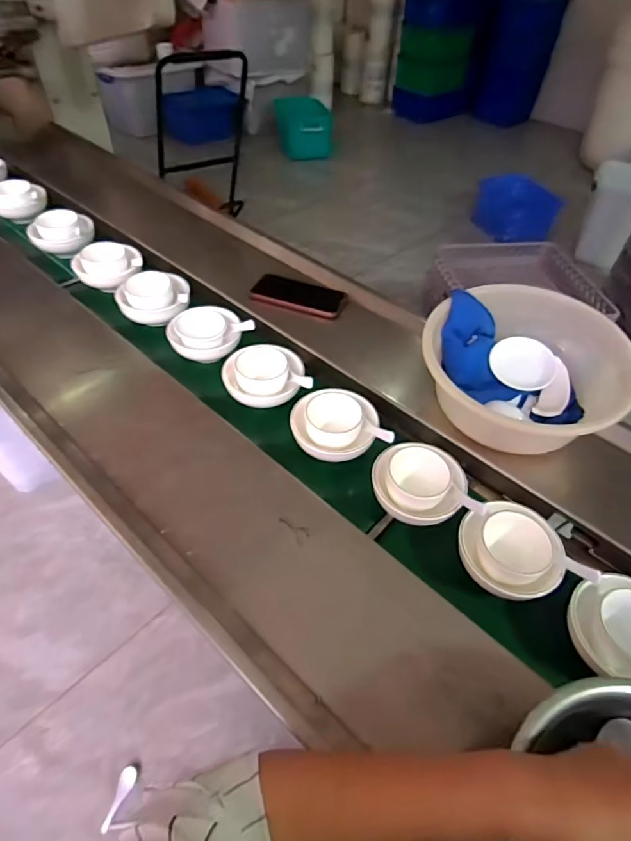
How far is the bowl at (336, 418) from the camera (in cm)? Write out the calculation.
Edge pixels: (331, 389), (331, 448)
True span ≈ 8.0 cm
Apparent span = 448 − 389 = 59 px
Focal length ≈ 480 px
Depth = focal length × true span ÷ apparent span = 480 × 8.0 ÷ 59 = 65.1 cm
